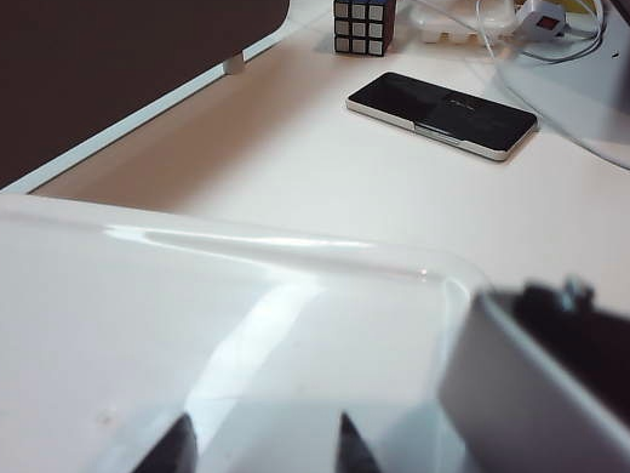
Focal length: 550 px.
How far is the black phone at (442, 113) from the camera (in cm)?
51.4
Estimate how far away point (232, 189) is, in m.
0.430
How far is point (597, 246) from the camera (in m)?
0.372
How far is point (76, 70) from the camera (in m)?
0.407
